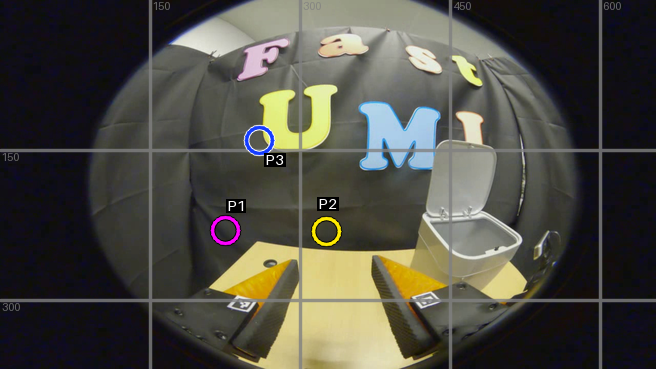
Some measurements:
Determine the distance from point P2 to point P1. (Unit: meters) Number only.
0.611
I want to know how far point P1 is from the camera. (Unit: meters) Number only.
0.812
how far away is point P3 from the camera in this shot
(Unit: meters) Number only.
0.677
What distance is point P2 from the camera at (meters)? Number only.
0.748
